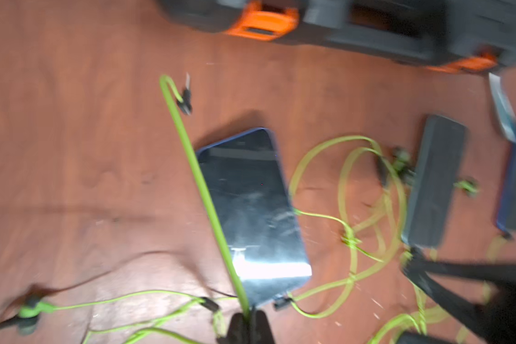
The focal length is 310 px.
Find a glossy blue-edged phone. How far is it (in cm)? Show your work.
Location: (240, 166)
Edge pixels: (231, 137), (284, 293)
Span in pixels = √((284 - 231)² + (293 - 137)²) = 165 px
Real span ≈ 14.7 cm
Distance = focal length · real span / span in pixels = 310 · 14.7 / 165 = 27.6 cm
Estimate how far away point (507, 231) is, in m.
0.456
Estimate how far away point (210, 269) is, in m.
0.273
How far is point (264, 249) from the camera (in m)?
0.279
